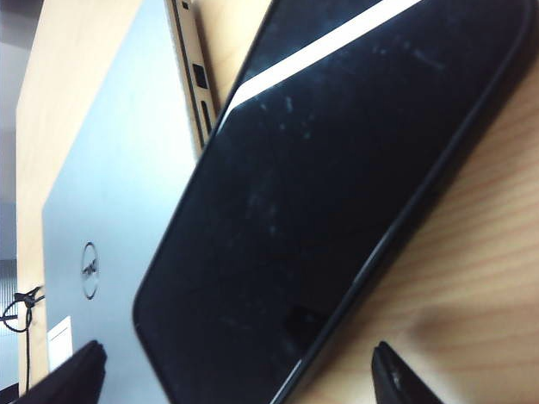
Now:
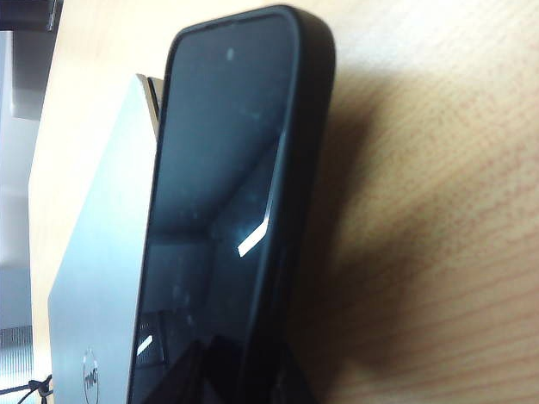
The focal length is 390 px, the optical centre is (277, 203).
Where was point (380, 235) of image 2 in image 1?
hidden
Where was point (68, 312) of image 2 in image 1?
[72, 216]
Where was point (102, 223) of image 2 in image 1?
[117, 126]
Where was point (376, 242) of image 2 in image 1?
hidden
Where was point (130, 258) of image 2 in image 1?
[146, 154]
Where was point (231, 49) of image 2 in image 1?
out of view
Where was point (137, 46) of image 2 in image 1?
out of view
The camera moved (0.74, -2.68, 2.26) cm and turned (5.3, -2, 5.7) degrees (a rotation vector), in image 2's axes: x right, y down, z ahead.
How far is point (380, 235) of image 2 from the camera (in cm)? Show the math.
In image 1: hidden, so can't triangulate
Estimated depth ≈ 9.7 cm
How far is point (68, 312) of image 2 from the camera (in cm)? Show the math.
In image 1: (72, 216)
Lens distortion: small
Corrected for the turn = (72, 216) rotated by (-5.3, 2, -5.7) degrees = (91, 271)
Parallax in y = 271 - 312 = -41 px
Pixels from centre = 271 - 203 = 68 px
Depth = (focal length * move down - pixels from centre * move ahead) / parallax = (390 * (-2.68) - 68 * 2.26) / (-41) = (-1045.2 - 153.68) / (-41) = -1198.88 / (-41) = 29.2 cm
